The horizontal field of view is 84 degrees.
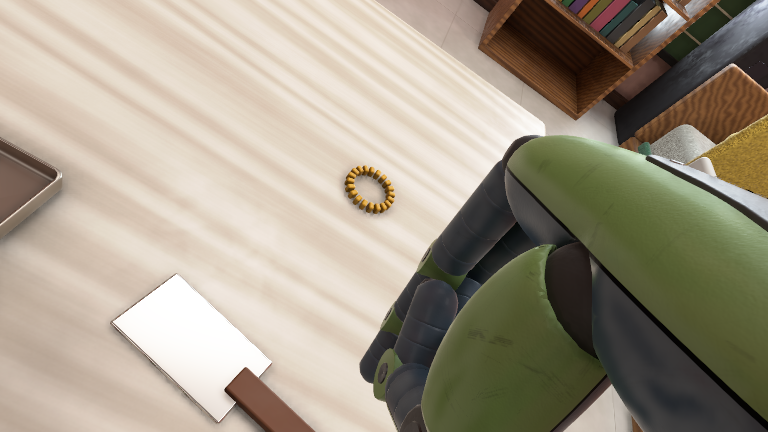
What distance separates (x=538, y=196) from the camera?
0.096 meters

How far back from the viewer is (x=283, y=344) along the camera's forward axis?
1.211 feet

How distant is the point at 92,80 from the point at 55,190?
0.134 meters

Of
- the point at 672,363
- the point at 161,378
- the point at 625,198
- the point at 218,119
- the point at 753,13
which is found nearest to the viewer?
the point at 672,363

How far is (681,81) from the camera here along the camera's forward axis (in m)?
2.729

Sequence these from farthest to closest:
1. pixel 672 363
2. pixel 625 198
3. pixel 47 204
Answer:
pixel 47 204 → pixel 625 198 → pixel 672 363

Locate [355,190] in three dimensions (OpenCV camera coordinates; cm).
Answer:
(-3.2, -2.9, 48.6)

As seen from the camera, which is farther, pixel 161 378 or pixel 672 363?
pixel 161 378

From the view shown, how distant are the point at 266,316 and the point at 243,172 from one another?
0.153 meters

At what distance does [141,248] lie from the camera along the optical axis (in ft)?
1.160

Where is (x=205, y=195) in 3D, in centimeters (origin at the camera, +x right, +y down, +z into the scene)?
(-16.9, -1.9, 40.6)

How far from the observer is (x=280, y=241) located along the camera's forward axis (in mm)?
419

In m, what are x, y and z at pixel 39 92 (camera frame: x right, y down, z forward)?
(-0.306, -0.110, 0.380)

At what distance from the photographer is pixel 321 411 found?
1.167 ft

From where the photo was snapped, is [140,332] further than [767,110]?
No

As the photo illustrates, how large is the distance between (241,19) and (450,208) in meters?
0.369

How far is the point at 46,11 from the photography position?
42.5cm

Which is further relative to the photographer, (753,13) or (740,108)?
(753,13)

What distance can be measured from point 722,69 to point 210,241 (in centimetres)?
310.7

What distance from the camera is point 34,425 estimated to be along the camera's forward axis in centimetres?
26.9

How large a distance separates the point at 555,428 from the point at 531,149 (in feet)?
0.214

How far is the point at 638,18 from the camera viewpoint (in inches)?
94.25

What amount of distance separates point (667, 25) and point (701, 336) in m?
3.083
